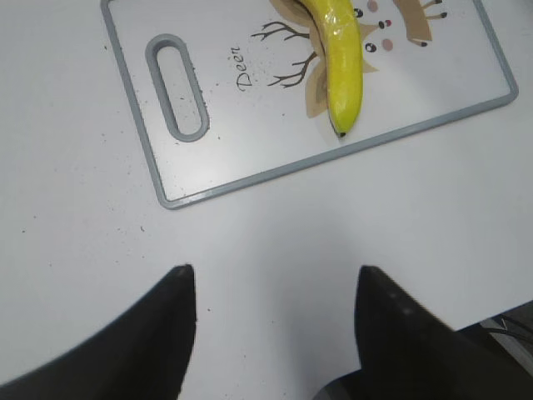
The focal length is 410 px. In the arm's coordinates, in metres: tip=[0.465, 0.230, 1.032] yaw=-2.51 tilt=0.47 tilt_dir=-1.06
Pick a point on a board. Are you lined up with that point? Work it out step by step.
Board: at (150, 157)
Spot straight below the gripper: (254, 253)
Offset right in the picture ≈ -0.097 m
Offset up in the picture ≈ 0.087 m
Picture right, in the arm's axes = (cos(yaw), sin(yaw)) = (cos(-2.51), sin(-2.51)) = (-0.807, -0.590)
Picture up, in the arm's axes = (-sin(yaw), cos(yaw)) = (0.590, -0.807)
Move = offset right × picture right + offset up × picture up = -0.097 × (-0.807, -0.590) + 0.087 × (0.590, -0.807) = (0.130, -0.013) m
Target = tip + move = (0.465, 0.230) + (0.130, -0.013) = (0.595, 0.217) m
Length of the move = √(0.130² + (-0.013)²) = 0.131 m
Lined up (within 0.02 m)? 0.131 ≥ 0.02, so no
